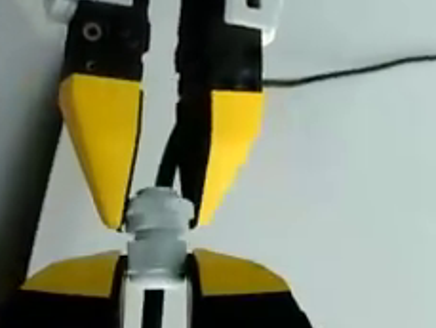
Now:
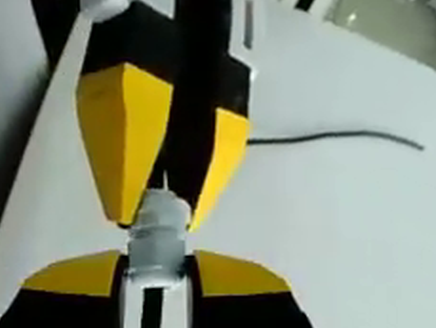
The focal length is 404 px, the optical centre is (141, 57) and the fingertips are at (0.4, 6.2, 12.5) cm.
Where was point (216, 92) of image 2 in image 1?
[210, 72]
